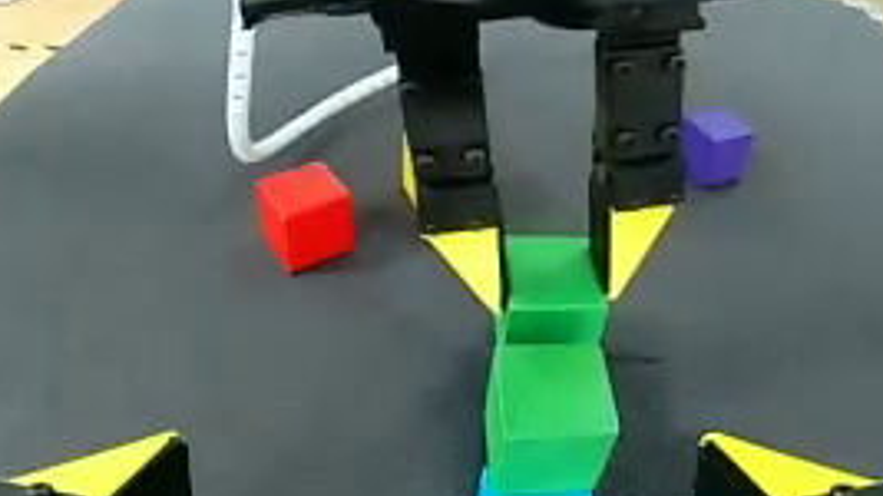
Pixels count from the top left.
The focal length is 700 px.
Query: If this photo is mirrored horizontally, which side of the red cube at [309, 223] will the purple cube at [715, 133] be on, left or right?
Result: left
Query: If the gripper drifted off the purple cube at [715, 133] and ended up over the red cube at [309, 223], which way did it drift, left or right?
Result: left
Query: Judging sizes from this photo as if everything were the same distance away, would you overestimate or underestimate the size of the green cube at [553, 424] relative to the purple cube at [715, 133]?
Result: overestimate
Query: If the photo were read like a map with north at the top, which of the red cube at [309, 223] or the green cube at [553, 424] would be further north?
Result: the red cube
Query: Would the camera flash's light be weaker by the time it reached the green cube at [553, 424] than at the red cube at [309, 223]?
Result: no
